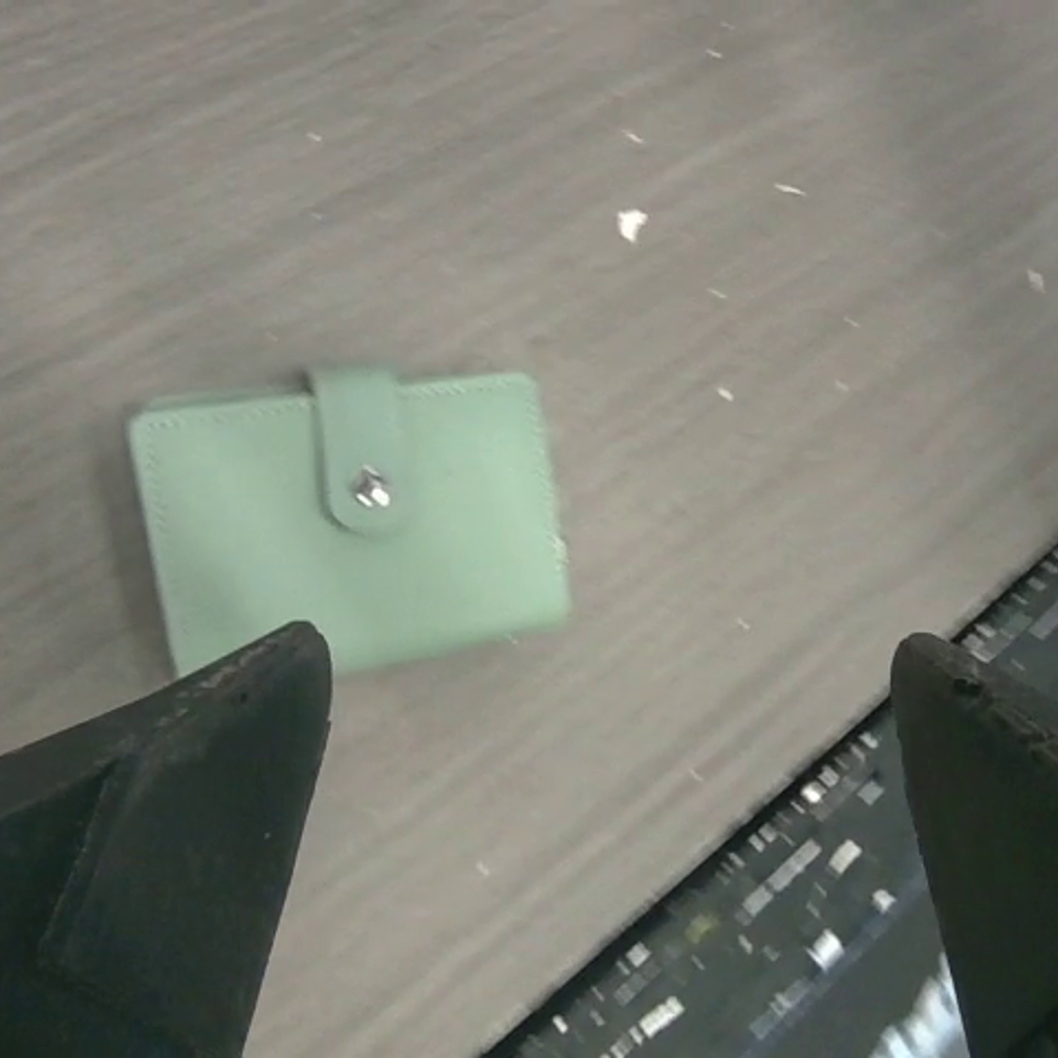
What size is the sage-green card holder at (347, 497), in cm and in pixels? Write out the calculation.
Actual size ≈ 10.3 cm
Opposite edges: (153, 555), (552, 480)
Size in the image = sqrt((552 - 153)^2 + (555 - 480)^2) = 406 px
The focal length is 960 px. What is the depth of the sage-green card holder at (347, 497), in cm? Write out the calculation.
Distance from the camera = focal length * actual size / size in the image = 960 * 10.3 / 406 = 24.4 cm
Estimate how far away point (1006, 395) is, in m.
0.378
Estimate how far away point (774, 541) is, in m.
0.329
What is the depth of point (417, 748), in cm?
27.5
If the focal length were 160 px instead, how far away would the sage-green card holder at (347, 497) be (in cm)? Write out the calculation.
Distance from the camera = focal length * actual size / size in the image = 160 * 10.3 / 406 = 4.1 cm
